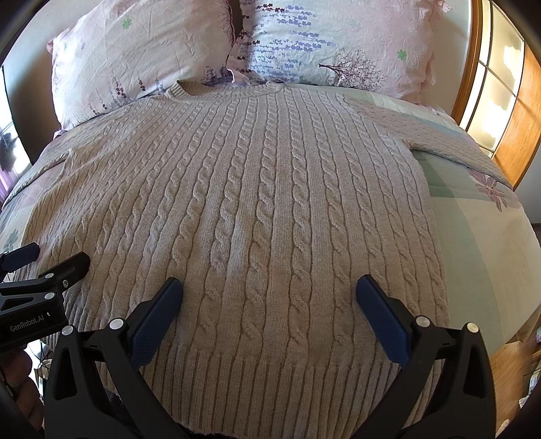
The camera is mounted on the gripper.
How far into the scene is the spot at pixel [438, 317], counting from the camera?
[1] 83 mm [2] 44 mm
1
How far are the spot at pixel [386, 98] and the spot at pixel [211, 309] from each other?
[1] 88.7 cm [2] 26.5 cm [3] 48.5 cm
3
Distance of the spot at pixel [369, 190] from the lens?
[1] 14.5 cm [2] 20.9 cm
1
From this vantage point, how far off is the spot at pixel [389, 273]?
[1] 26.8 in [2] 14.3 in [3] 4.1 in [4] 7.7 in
3
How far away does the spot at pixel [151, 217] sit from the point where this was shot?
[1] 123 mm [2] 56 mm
1
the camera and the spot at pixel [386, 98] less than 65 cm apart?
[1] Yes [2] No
1
